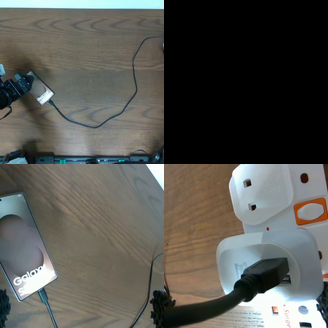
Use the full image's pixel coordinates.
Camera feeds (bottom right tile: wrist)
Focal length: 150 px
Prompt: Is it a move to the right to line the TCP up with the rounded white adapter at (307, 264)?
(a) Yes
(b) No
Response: a

